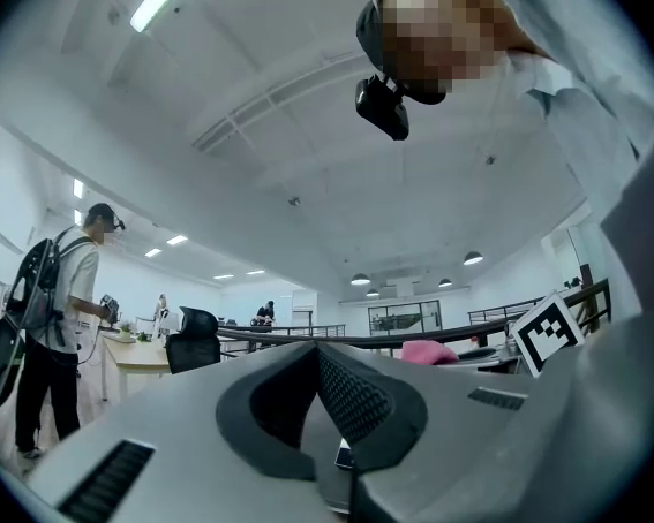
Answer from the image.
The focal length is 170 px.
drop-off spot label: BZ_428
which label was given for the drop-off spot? the drop-off spot's label is BZ_428.
Which is farther from the spot the photo was taken from, the point at 428,353 or the spot at pixel 457,169? The spot at pixel 457,169.
Depth to the spot at pixel 181,136, please. About 1.65 meters.
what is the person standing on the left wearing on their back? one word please backpack
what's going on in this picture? it's a wide fisheye view of a bright white room with a gripper in front, desks and railings further back, and a few people around.
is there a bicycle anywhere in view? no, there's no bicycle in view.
